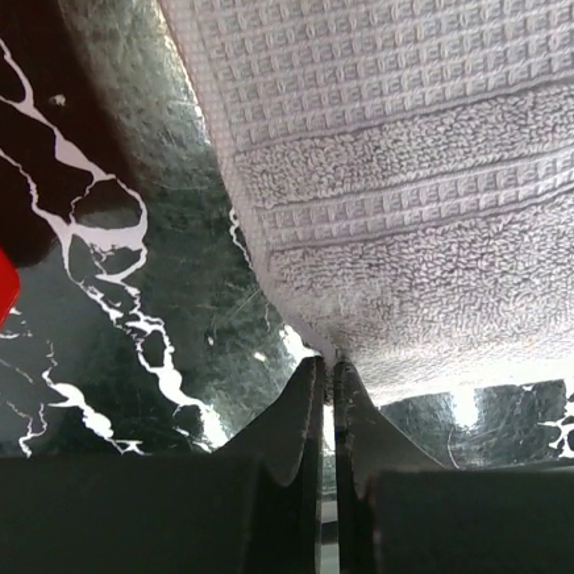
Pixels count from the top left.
Input: How far away along the pointing direction is the towel at 491,186 from the gripper fingertips? Tell me briefly.
Output: Roughly 0.021 m ahead of the tips.
Input: For alignment with the towel at 491,186, what lateral step should the arm take? Tell me briefly.
Output: My estimate is 0.039 m right.
